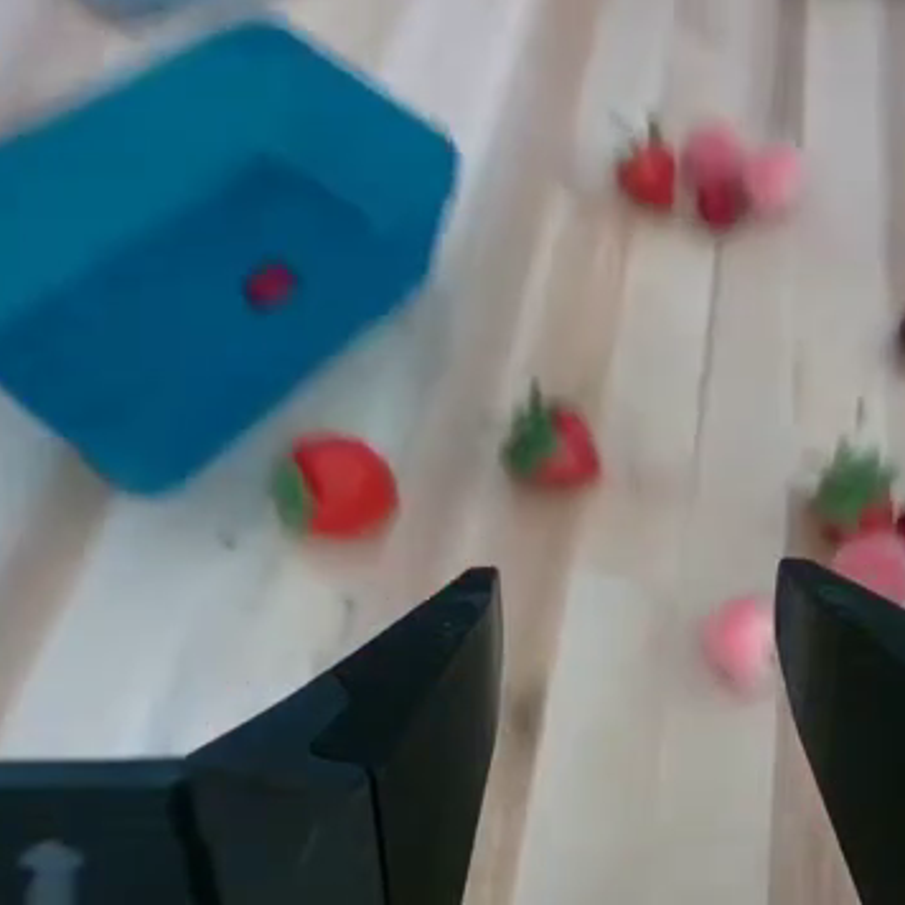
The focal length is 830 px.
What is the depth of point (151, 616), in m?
0.292
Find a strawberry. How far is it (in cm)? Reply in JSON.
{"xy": [547, 451], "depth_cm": 32.3}
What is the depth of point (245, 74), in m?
0.356
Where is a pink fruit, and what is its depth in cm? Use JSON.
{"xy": [875, 557], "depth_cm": 32.7}
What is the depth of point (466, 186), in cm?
41.3
